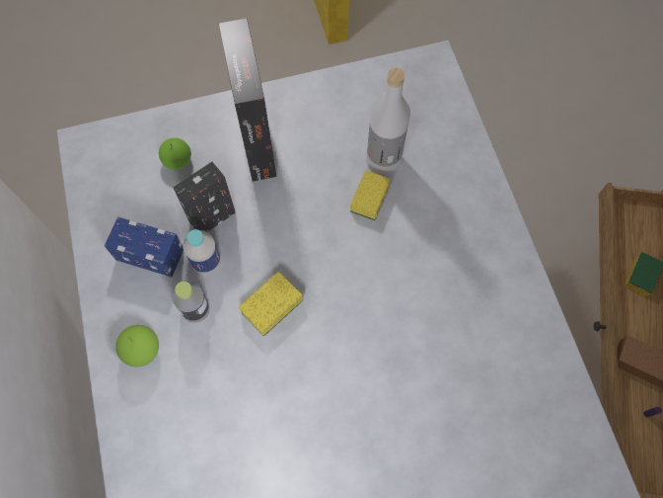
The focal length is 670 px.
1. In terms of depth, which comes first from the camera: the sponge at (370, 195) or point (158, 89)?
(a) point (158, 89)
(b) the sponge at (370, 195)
(b) the sponge at (370, 195)
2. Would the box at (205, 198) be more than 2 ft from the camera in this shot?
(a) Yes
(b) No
(a) Yes
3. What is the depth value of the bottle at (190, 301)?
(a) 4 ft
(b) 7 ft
(a) 4 ft
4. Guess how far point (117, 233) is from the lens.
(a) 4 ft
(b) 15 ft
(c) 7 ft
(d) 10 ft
(a) 4 ft
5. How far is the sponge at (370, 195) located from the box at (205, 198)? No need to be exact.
1 ft
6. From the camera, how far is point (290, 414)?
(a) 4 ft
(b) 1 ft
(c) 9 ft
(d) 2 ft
(a) 4 ft
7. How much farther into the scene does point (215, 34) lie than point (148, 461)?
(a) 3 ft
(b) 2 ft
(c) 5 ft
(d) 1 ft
(c) 5 ft
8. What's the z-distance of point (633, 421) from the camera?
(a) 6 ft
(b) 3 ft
(a) 6 ft
